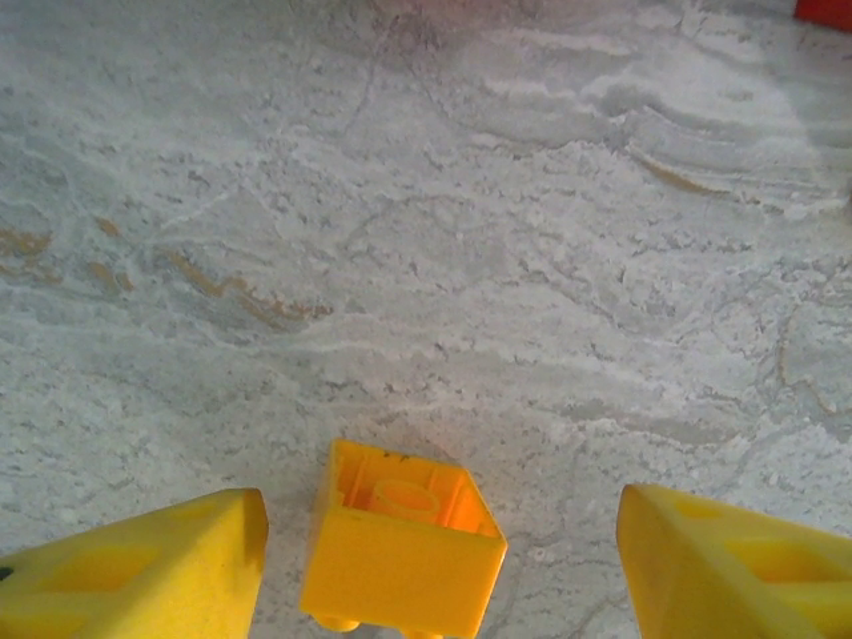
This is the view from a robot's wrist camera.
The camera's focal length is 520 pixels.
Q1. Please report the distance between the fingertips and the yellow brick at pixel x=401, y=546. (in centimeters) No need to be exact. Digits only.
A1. 1

